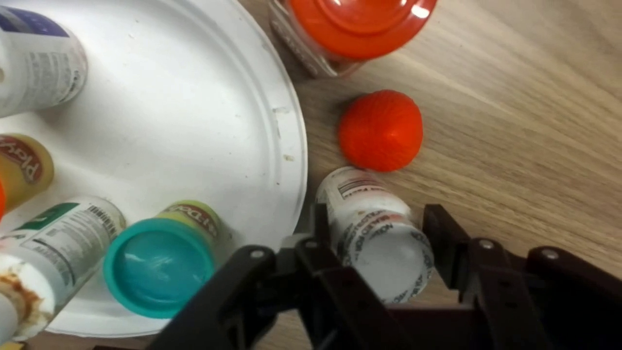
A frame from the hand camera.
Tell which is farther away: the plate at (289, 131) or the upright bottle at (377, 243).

plate

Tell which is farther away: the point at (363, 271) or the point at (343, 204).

point at (343, 204)

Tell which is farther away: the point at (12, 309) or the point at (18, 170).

point at (18, 170)

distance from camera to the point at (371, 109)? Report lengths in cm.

17.8

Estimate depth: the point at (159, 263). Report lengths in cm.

17.3

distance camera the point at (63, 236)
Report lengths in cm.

16.7

